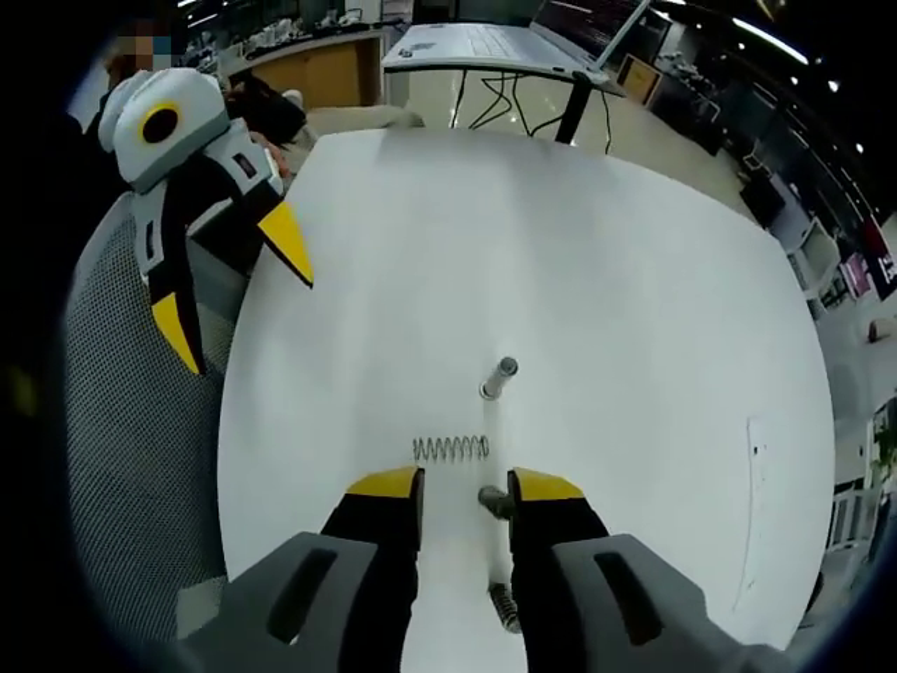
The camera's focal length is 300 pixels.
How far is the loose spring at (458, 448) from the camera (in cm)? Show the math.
Actual span ≈ 5.4 cm
Edge pixels: (414, 451), (488, 447)
Span in pixels = √((488 - 414)² + (451 - 447)²) = 74 px
Depth = focal length × actual span / span in pixels = 300 × 5.4 / 74 = 21.9 cm
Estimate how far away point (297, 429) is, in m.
0.198
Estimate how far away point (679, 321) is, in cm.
27.0
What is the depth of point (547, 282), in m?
0.267
